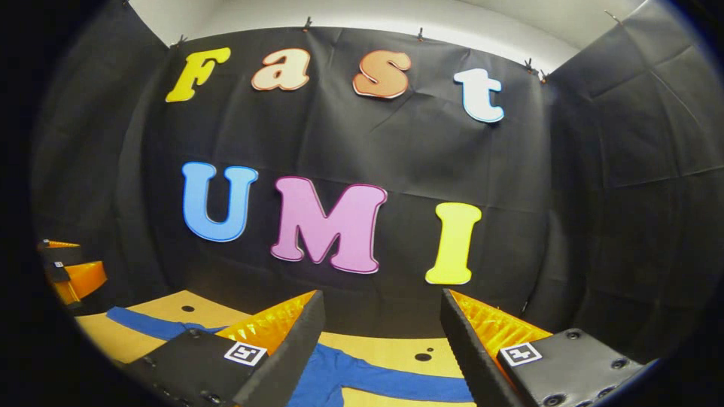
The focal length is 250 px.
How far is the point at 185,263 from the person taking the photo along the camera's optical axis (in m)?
0.75

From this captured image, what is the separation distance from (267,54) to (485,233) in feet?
3.85

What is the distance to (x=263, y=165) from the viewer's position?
2.517 feet

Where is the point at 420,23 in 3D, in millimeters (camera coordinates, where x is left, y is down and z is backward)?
(-257, -977, -823)

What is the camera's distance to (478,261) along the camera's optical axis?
747 millimetres

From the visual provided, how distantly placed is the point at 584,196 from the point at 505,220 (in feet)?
1.16

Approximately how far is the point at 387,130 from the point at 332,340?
0.85 meters

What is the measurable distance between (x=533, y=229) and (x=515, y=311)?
397 mm

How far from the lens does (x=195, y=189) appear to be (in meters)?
0.75

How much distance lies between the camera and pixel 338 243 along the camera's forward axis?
757mm

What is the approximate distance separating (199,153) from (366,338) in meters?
1.00

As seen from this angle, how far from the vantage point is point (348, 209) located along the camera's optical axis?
75.3 cm

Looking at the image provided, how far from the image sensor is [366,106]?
0.77 m

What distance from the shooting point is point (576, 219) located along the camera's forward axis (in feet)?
2.08

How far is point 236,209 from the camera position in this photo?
2.492 feet

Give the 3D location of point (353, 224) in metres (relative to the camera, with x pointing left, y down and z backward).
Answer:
(0.027, 0.075, -0.752)

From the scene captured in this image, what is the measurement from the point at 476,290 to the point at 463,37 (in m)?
1.26

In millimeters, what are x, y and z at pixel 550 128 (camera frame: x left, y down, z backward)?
(-818, -364, -765)

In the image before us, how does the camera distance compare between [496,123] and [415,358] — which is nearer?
[415,358]
